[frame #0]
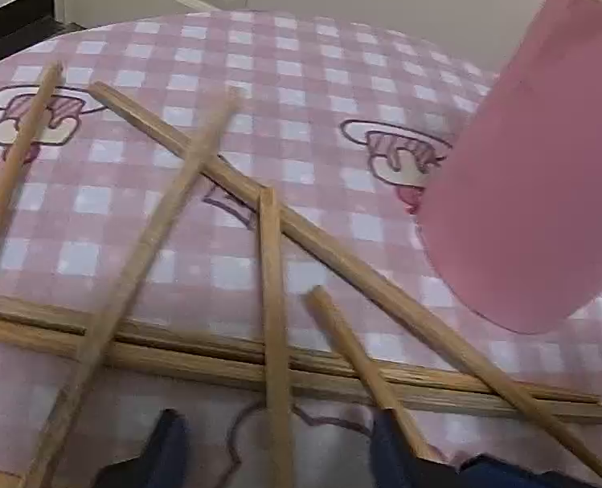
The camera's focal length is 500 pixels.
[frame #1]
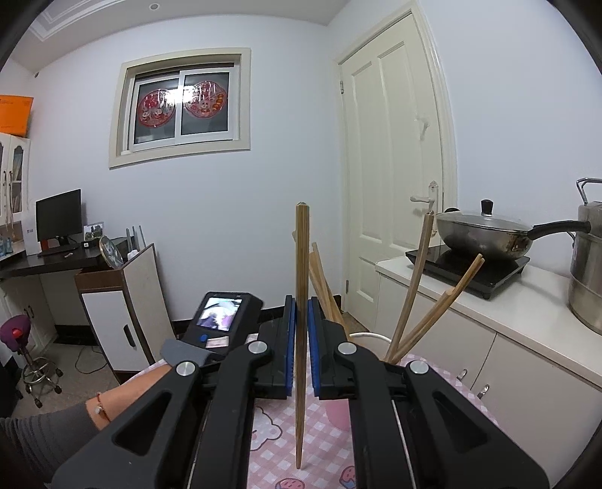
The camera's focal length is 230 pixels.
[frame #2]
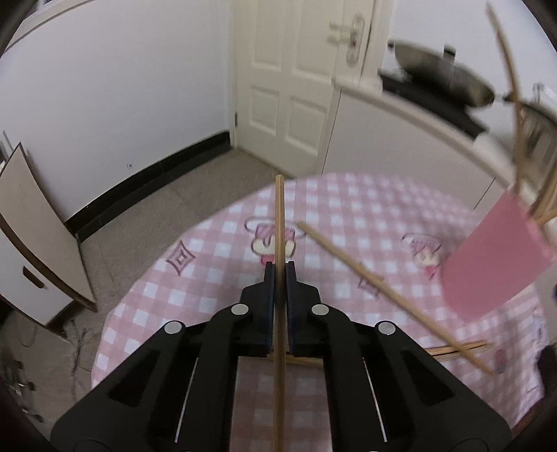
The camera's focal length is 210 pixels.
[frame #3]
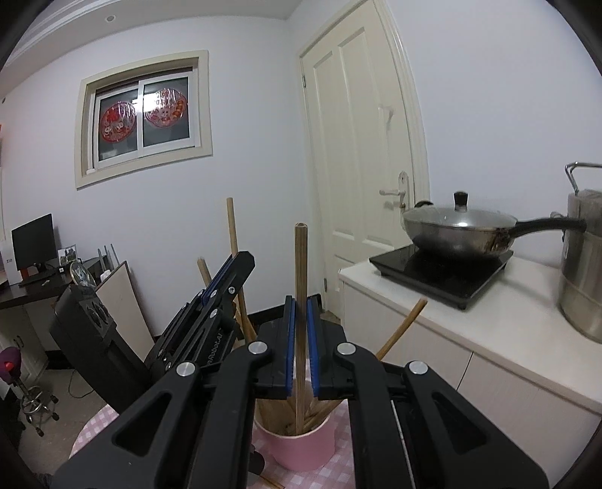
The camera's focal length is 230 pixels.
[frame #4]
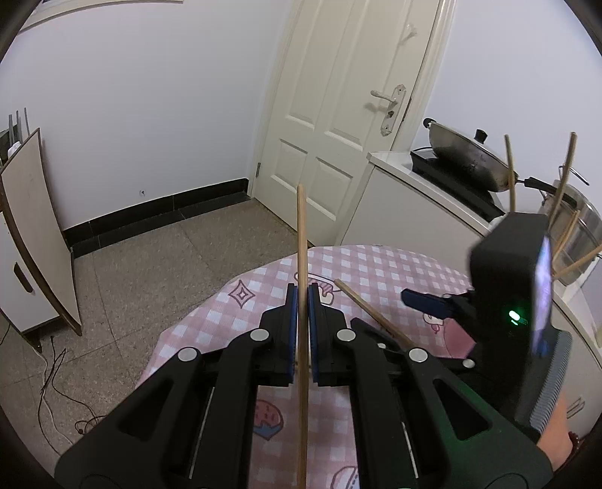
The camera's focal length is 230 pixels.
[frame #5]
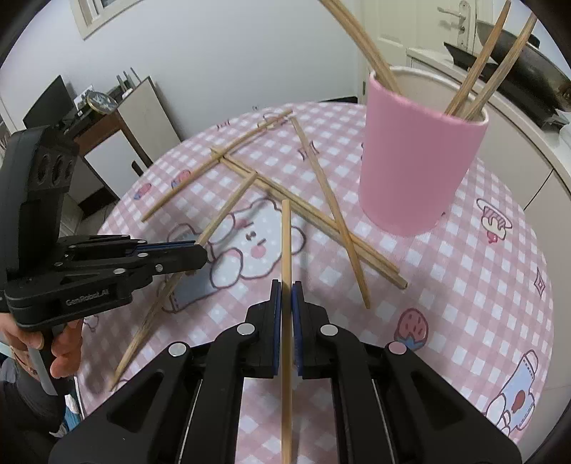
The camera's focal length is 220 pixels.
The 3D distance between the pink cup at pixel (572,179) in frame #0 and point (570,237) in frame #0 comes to two centimetres.
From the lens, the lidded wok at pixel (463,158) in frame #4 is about forty-seven centimetres away.
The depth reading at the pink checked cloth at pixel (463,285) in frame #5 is thirteen centimetres.
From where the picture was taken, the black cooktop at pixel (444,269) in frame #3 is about forty-three centimetres away.
